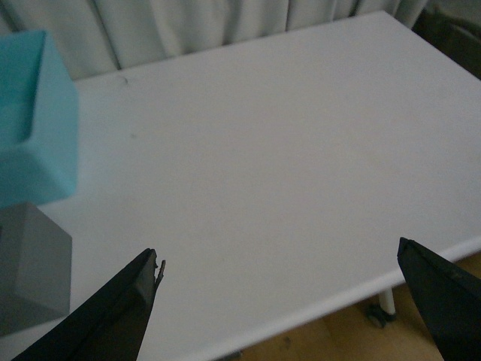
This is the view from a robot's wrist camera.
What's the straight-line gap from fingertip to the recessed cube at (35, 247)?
26.3 cm
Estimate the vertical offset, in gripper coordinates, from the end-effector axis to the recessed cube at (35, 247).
Down by 11.7 cm
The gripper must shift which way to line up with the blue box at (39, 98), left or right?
Left
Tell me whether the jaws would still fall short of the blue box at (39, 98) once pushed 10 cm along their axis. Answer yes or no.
Yes
